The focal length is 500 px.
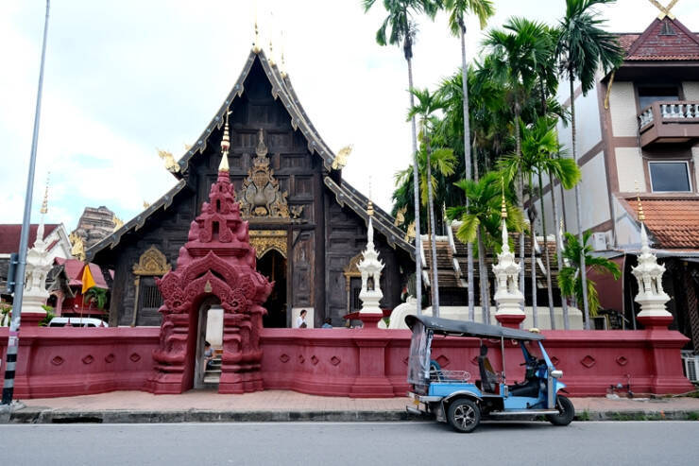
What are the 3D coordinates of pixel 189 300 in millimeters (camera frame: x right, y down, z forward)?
(-3316, 1389, 10344)

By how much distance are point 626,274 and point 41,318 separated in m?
14.8

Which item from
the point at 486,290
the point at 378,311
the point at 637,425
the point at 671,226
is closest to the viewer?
the point at 637,425

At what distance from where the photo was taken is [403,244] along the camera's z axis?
48.3 feet

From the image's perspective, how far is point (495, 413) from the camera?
7348mm

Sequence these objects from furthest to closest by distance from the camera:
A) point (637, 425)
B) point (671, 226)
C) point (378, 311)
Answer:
point (671, 226) → point (378, 311) → point (637, 425)

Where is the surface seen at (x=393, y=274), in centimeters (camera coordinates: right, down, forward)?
(137, 129, 1554)

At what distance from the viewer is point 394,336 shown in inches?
392

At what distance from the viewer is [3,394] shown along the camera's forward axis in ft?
27.1

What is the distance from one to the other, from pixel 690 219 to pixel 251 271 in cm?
1374

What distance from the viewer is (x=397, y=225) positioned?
651 inches

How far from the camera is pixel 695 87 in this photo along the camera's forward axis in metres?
17.6

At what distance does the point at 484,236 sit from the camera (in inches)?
476

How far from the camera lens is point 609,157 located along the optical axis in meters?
17.5

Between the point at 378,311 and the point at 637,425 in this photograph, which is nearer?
the point at 637,425

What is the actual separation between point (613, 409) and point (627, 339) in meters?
2.32

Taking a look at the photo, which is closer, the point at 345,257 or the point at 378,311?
the point at 378,311

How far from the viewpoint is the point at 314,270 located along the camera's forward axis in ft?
51.4

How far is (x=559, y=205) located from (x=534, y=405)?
17.2 meters

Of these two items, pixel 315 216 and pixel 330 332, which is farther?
pixel 315 216

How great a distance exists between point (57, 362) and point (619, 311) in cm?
1557

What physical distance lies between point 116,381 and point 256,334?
3014 millimetres

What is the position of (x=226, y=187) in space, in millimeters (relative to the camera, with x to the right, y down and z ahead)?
(-2825, -1039, 11445)
